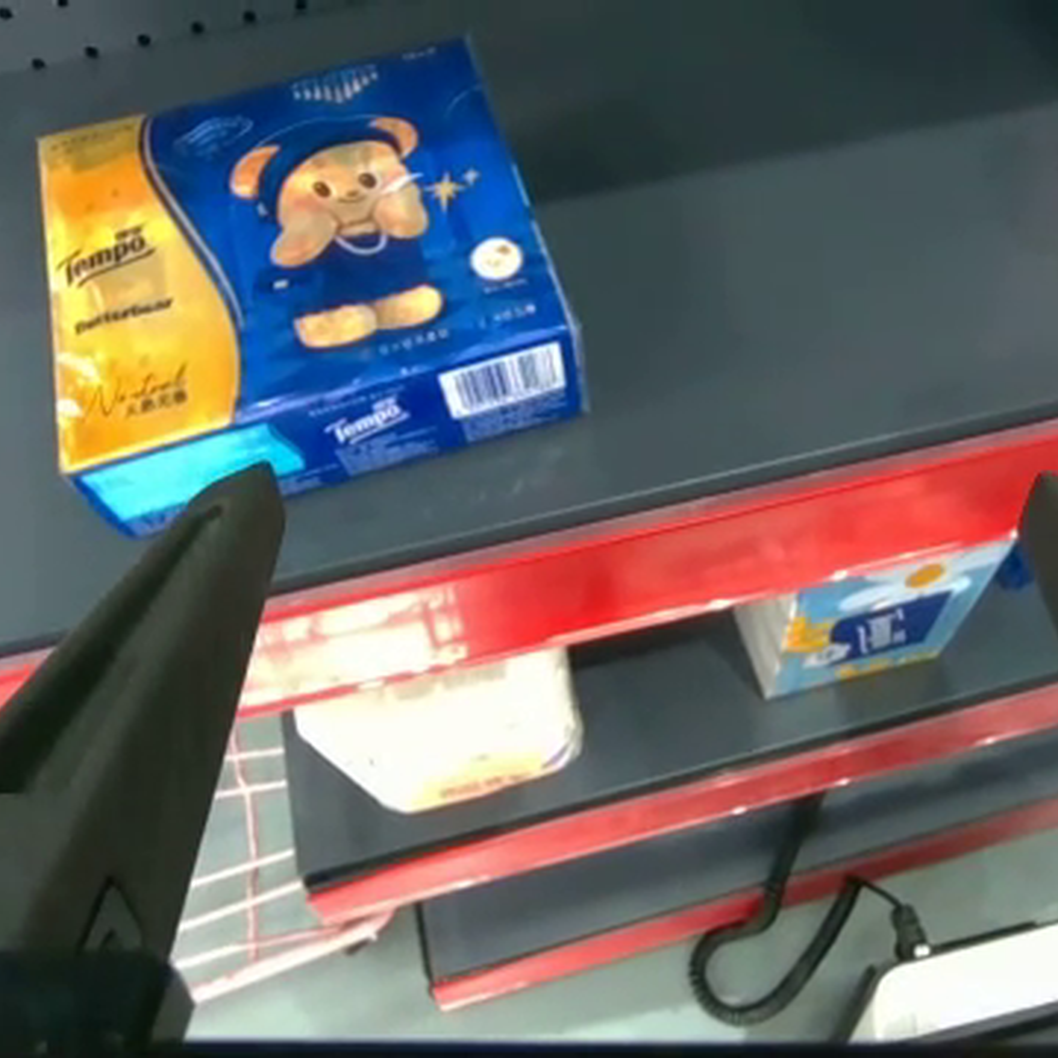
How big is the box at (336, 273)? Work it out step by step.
Actual size ≈ 15.4 cm
Opposite edges: (55, 344), (534, 224)
Size in pixels = √((534 - 55)² + (344 - 224)²) = 494 px
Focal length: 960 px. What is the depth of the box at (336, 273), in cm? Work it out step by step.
Distance = focal length · actual size / size in pixels = 960 · 15.4 / 494 = 29.9 cm
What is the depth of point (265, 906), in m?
1.123
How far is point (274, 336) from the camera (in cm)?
29.4
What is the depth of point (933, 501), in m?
0.334
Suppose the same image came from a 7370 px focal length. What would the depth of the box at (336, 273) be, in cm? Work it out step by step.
Distance = focal length · actual size / size in pixels = 7370 · 15.4 / 494 = 229.8 cm
